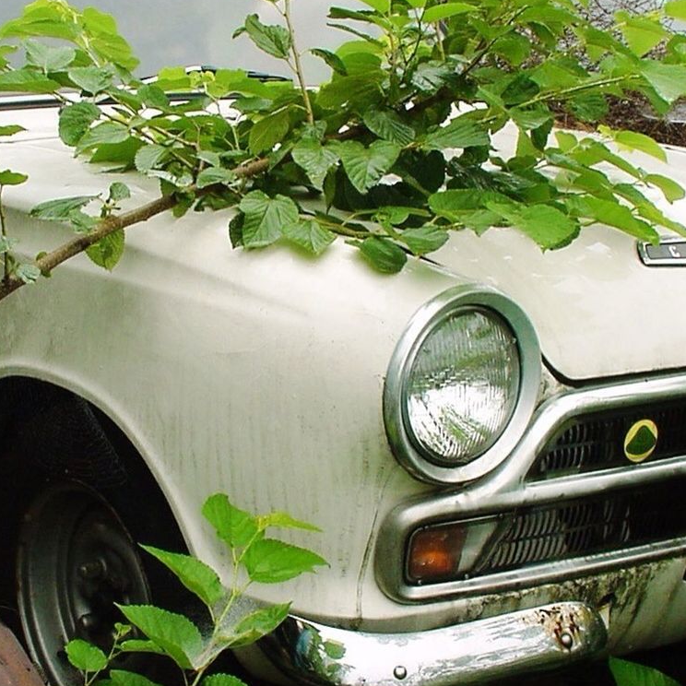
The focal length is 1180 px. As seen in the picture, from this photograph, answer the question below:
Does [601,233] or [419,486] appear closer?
[419,486]

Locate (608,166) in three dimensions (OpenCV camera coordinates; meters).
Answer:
(0.53, -0.36, 2.35)

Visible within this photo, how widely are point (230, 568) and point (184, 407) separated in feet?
0.79

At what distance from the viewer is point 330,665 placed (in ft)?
5.32

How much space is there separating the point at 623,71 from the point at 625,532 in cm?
73

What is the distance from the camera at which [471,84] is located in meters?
1.93

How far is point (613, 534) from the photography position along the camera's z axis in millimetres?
1862

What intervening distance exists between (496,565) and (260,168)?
0.72m

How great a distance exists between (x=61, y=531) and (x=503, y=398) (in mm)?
980

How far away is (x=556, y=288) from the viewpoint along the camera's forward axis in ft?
5.98

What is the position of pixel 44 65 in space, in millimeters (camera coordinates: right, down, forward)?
(-453, -423, 1822)

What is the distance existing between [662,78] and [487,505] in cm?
69

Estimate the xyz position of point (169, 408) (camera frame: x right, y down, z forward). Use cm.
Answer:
(-25, 10, 174)

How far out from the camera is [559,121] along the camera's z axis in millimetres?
3170

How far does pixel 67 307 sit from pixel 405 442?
2.21 feet

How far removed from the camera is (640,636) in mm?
1929

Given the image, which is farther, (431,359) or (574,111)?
(574,111)

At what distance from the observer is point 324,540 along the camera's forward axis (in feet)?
5.37

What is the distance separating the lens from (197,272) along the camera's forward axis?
1.76 metres

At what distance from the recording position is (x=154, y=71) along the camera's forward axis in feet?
8.77

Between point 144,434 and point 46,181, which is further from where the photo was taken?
point 46,181
